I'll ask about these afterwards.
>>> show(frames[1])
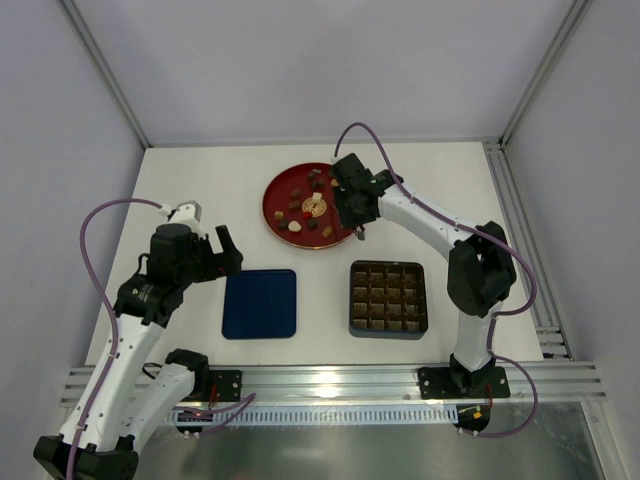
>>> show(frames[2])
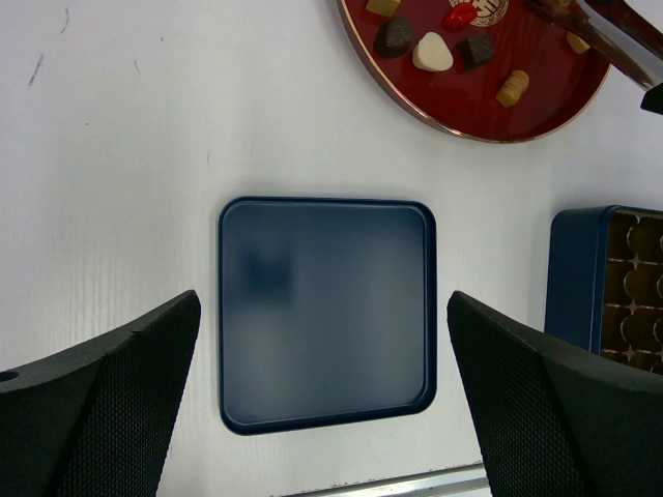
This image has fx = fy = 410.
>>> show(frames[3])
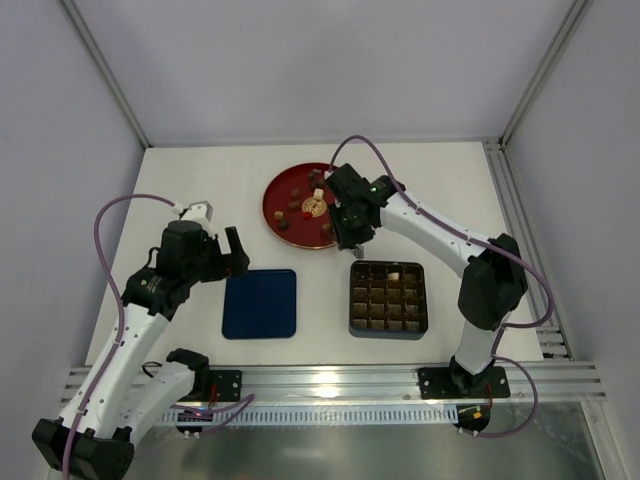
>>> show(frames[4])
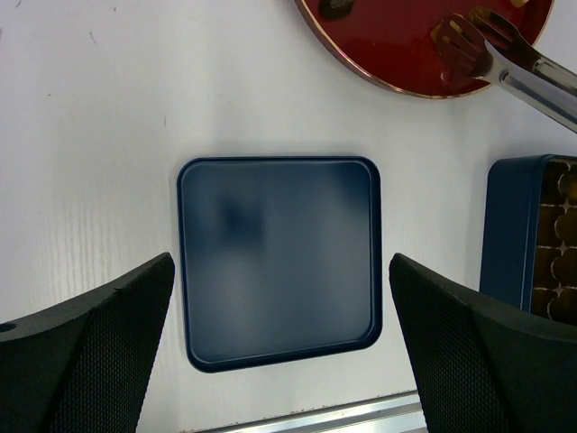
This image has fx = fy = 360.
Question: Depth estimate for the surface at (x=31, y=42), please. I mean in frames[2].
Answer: 277 mm.

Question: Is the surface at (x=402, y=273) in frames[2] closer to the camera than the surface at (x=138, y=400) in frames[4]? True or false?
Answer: False.

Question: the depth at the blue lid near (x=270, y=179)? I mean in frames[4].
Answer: 316 mm.

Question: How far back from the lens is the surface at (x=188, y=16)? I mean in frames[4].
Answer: 291 mm.

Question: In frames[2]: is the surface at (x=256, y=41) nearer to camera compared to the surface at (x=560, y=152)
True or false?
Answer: True.

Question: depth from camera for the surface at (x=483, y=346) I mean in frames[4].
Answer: 81 mm.

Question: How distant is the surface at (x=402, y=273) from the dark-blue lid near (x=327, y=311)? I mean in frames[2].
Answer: 74 mm.

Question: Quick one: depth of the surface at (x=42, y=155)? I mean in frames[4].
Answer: 269 mm.

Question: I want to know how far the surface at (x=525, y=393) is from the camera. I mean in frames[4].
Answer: 68 mm.

